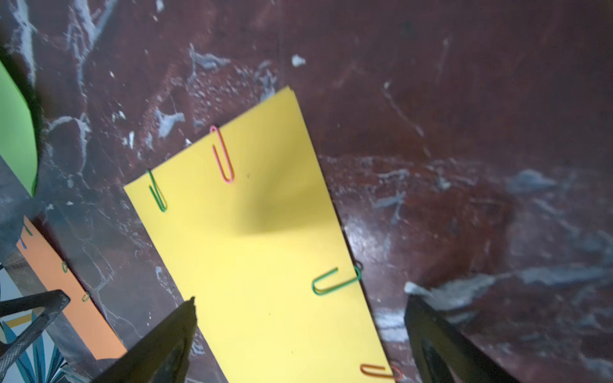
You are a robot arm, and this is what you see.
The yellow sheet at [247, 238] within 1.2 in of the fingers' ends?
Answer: no
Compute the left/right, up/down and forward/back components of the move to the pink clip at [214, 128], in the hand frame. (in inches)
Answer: left 1.8 in, then up 2.5 in, then forward 1.9 in
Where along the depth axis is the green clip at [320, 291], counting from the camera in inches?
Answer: 4.5 in
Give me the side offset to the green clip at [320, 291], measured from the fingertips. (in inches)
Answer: right 0.4 in
